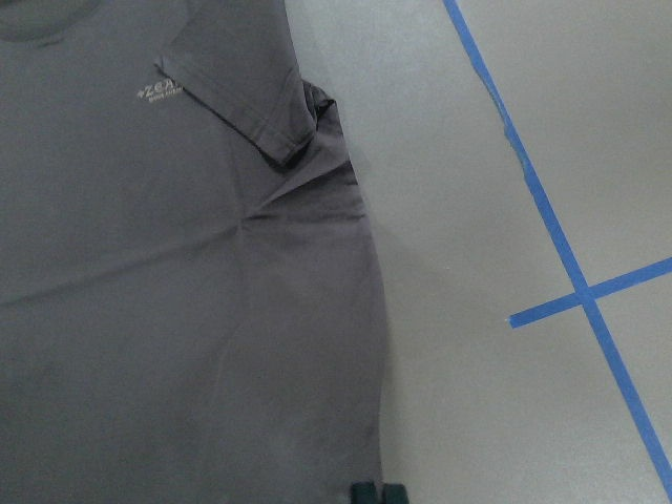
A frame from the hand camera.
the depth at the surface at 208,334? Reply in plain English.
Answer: The distance from the camera to the surface at 208,334 is 36.9 centimetres.
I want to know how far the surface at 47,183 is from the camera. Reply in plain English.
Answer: The camera is separated from the surface at 47,183 by 42.1 centimetres.
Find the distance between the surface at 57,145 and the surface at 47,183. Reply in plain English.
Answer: From the surface at 57,145 to the surface at 47,183 it is 3.6 centimetres.
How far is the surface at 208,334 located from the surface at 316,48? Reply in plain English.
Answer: From the surface at 208,334 to the surface at 316,48 it is 26.4 centimetres.
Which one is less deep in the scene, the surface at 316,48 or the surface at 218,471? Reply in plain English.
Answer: Checking the surface at 316,48 against the surface at 218,471, the one with less depth is the surface at 218,471.
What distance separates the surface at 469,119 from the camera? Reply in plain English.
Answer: In camera coordinates, the surface at 469,119 has a depth of 39.8 centimetres.
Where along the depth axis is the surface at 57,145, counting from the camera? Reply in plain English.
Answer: The camera sees the surface at 57,145 at a depth of 43.0 centimetres.
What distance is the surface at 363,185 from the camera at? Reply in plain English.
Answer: The surface at 363,185 appears at a camera distance of 40.0 centimetres.
